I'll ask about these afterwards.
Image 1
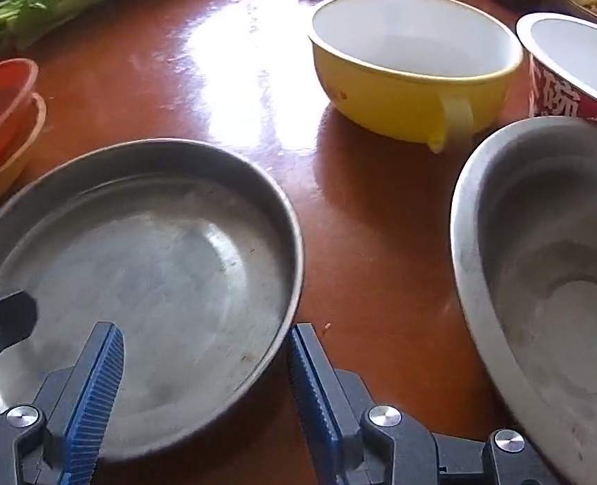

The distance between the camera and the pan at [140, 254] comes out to 16.6cm.
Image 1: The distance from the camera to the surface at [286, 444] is 12.3cm.
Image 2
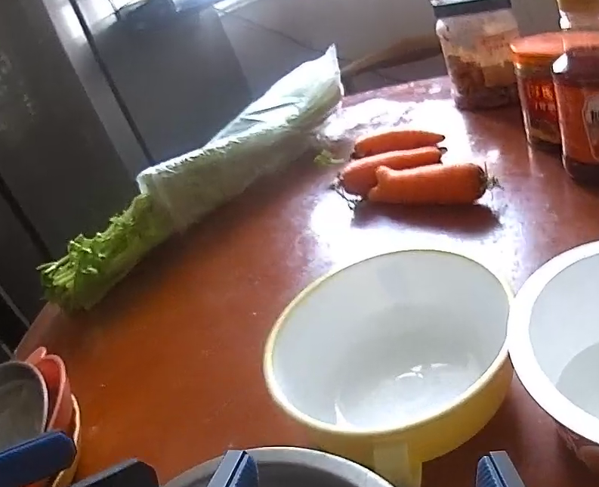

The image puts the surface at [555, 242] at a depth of 26.8cm.
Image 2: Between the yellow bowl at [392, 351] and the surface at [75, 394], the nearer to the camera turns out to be the yellow bowl at [392, 351].
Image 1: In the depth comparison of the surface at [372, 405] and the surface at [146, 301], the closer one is the surface at [372, 405].
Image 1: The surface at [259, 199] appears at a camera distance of 16.5cm.
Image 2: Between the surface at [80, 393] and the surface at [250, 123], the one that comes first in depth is the surface at [80, 393].
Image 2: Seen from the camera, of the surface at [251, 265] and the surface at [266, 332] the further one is the surface at [251, 265].
